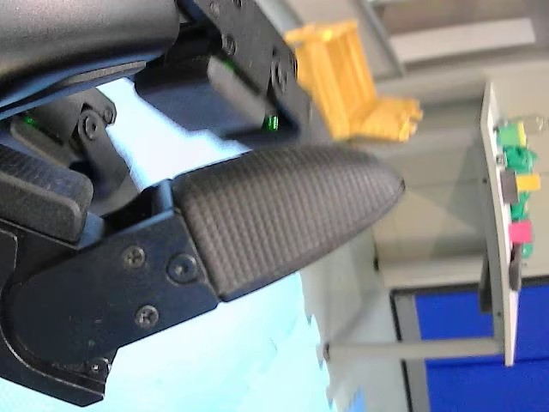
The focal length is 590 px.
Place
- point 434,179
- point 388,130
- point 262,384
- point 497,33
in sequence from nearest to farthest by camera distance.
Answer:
1. point 262,384
2. point 388,130
3. point 497,33
4. point 434,179

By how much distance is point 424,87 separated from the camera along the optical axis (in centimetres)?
227.5

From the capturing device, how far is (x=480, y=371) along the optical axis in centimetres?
276.2

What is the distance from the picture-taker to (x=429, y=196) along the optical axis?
2598mm

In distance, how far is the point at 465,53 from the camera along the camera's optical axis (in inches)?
84.09

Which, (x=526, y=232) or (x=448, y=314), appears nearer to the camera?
(x=526, y=232)

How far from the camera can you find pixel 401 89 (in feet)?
7.66

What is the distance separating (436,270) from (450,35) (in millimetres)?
1180

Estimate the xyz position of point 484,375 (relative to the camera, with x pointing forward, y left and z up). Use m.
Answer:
(2.758, -1.335, -0.755)

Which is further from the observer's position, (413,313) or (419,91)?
(413,313)

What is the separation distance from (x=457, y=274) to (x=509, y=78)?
105.0 centimetres

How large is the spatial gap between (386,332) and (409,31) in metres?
1.45

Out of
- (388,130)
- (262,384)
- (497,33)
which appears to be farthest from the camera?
(497,33)

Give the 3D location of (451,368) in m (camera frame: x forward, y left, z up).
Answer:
(2.867, -1.170, -0.724)

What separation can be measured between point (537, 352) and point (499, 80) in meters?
1.35

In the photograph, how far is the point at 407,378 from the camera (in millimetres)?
3033

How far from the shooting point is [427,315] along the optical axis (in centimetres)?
283.0

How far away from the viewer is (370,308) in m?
2.60

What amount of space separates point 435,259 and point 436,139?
1260 mm

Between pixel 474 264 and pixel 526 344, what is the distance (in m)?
0.50

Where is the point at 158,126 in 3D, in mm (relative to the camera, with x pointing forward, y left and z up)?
(411, 54, 76)

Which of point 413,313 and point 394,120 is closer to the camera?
point 394,120

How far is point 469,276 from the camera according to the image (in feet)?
8.71
